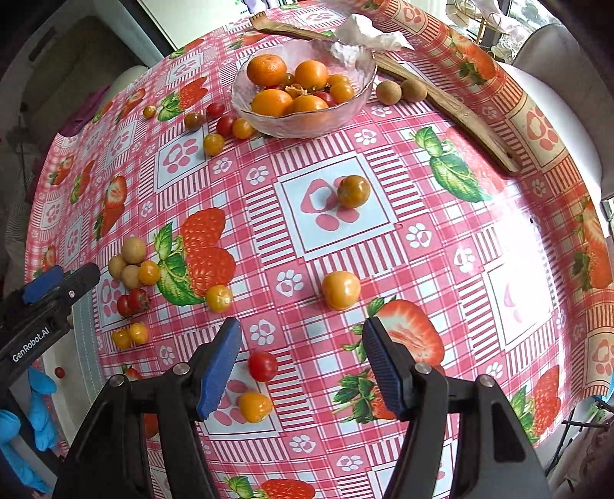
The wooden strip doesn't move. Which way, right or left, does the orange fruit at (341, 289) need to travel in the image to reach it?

right

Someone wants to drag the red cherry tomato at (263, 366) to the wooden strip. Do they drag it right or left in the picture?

right

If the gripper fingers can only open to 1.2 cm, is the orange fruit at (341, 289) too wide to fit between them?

yes

